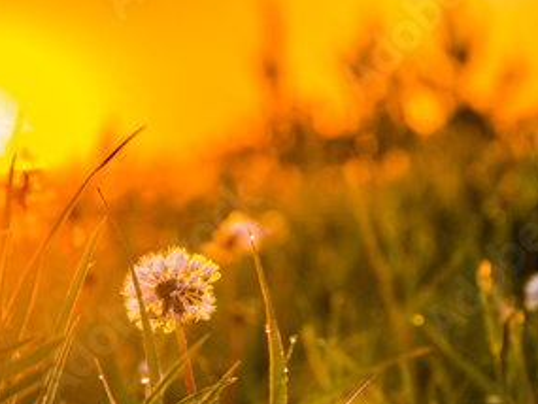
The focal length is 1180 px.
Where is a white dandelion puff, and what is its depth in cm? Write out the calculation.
Pixel: (172, 289)
Edges: (125, 303), (219, 274)
Size in pixels = √((219 − 125)² + (303 − 274)²) = 98 px
Actual size ≈ 4.0 cm
Distance = focal length × actual size / size in pixels = 1180 × 4.0 / 98 = 48.2 cm
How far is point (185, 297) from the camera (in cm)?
47.6
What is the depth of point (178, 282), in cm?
47.8
